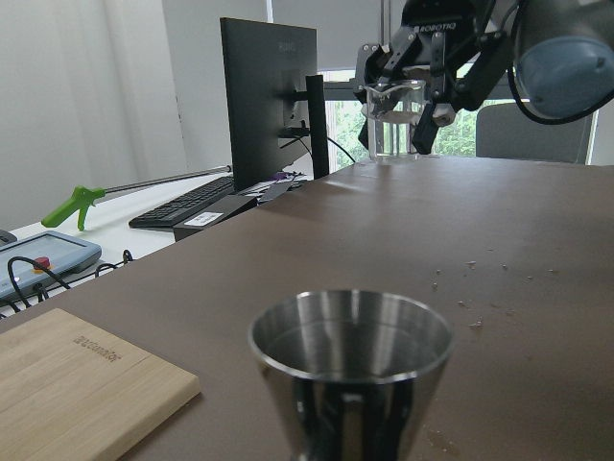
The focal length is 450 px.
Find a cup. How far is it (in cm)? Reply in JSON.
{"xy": [357, 407], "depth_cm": 16.8}
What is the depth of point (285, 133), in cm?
105.2
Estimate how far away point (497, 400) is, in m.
0.364
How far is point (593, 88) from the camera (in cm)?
37.7
